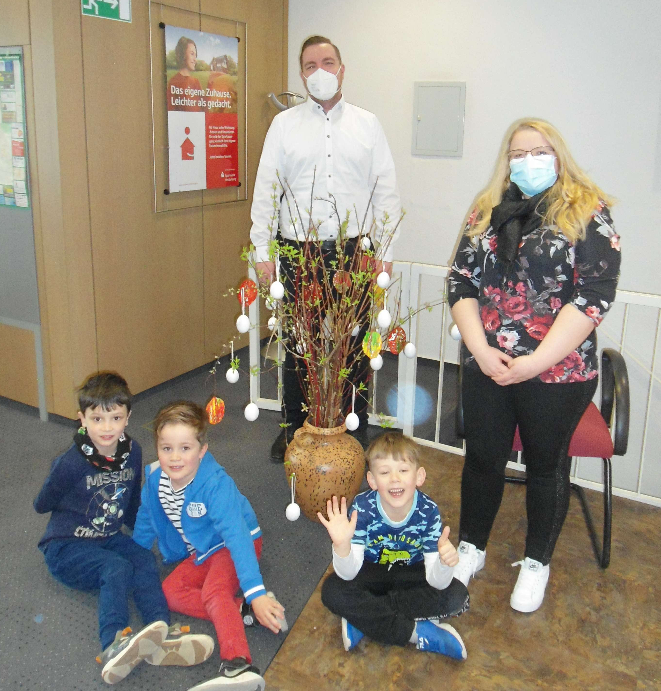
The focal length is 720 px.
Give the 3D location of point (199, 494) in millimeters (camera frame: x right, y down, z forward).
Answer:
(-373, 425, 2044)

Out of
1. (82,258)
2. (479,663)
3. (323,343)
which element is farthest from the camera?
(82,258)

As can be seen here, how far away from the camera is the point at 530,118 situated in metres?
2.02

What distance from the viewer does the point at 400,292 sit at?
2872 millimetres

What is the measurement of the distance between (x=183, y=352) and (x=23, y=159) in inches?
47.8

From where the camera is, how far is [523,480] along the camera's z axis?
2.69 metres

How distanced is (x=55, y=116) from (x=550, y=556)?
2420 mm

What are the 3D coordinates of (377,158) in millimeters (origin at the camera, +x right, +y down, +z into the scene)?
(184, -737, 2827)

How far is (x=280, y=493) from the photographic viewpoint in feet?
8.85

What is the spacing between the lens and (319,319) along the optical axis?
7.82 ft

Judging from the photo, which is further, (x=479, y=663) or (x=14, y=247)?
(x=14, y=247)

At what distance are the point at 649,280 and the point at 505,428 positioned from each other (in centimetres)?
200

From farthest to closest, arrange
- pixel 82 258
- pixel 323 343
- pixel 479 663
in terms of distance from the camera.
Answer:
pixel 82 258 > pixel 323 343 > pixel 479 663

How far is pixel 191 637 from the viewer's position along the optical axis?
182cm

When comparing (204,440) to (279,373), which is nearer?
(204,440)

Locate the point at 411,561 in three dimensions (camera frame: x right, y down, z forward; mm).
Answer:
(225, 596, 1980)

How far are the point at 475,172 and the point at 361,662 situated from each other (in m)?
2.75

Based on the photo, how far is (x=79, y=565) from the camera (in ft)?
6.74

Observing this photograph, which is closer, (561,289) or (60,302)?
(561,289)

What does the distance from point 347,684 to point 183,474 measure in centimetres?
70

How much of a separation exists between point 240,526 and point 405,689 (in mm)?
602

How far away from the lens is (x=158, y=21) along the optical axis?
10.5 ft

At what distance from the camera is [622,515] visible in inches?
101
